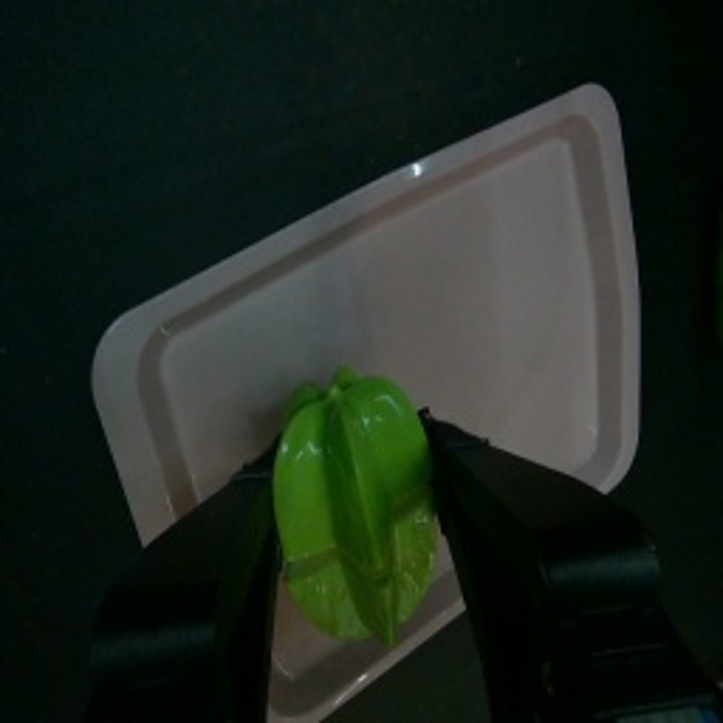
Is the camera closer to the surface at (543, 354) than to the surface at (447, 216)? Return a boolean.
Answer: False
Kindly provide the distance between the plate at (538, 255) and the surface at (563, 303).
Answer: 0.9 inches.
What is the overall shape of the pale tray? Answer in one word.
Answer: Rectangular
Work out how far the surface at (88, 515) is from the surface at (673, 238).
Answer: 10.6 inches.
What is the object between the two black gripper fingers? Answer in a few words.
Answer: A green star fruit
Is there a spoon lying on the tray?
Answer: No, there is no spoon on the tray.
